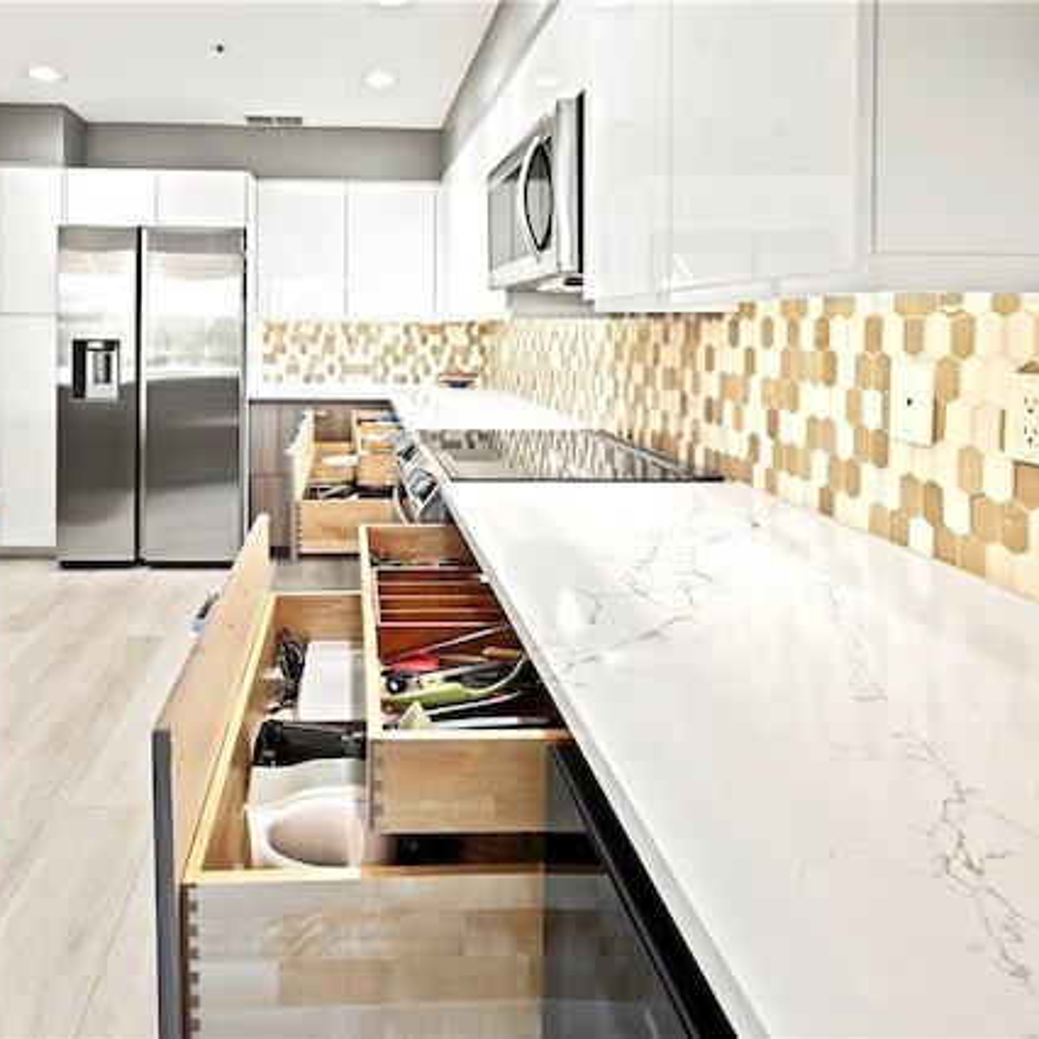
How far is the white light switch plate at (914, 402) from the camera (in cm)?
148.8
